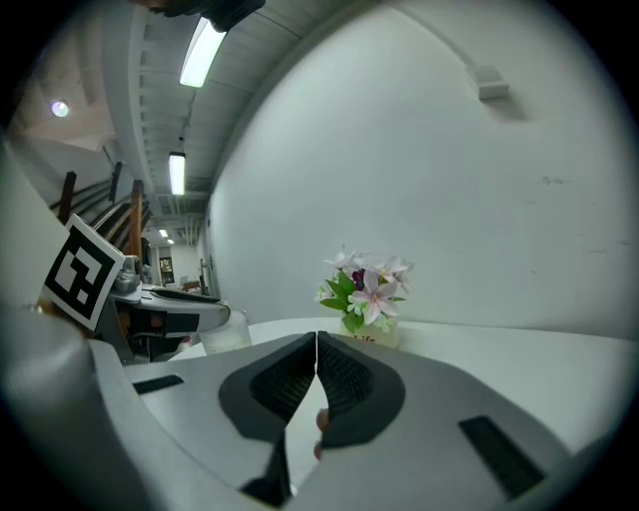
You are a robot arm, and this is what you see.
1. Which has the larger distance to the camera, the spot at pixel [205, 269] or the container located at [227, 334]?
It would be the spot at pixel [205, 269].
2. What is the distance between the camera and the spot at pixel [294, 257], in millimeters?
About 661 mm.
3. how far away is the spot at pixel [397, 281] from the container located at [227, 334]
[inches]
That's roughly 8.9 in.
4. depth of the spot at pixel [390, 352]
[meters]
Close to 0.073 m.
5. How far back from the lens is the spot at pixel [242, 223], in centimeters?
Around 110.9 cm.
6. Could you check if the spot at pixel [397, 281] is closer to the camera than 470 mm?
yes
